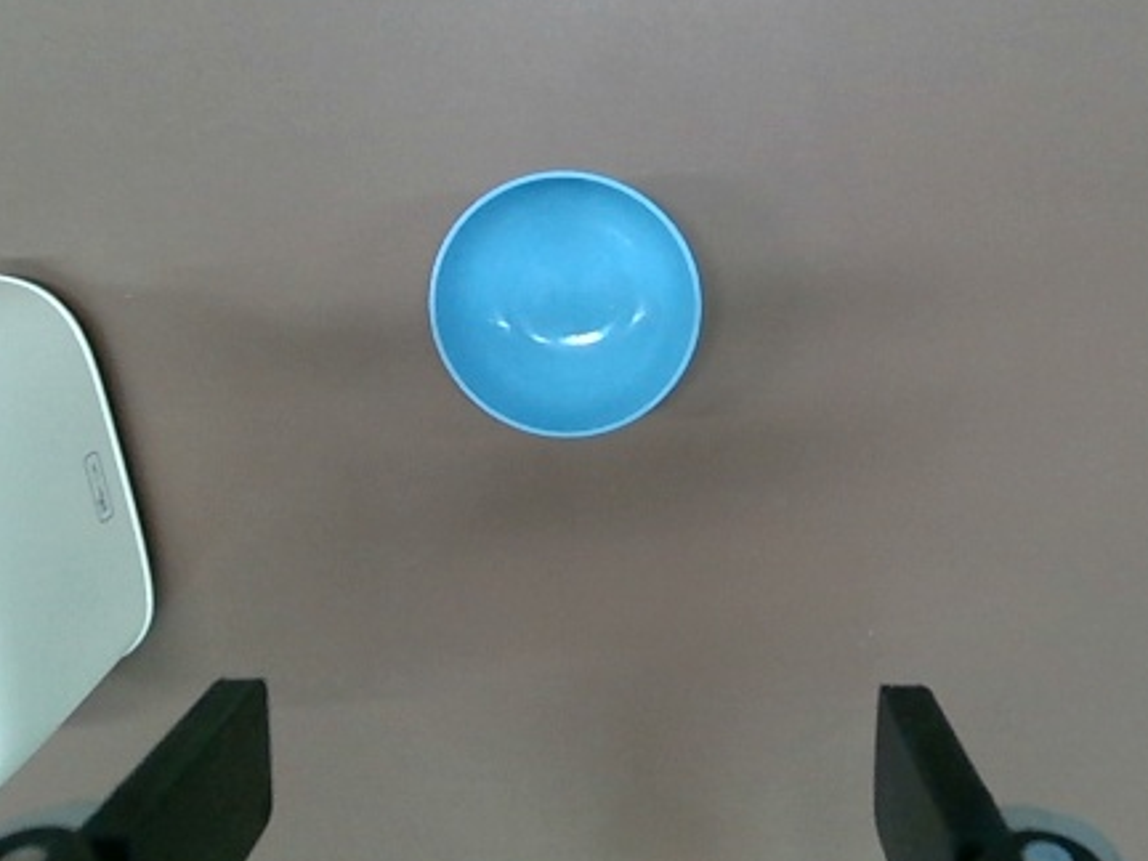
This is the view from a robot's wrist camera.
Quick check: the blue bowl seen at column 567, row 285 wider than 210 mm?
no
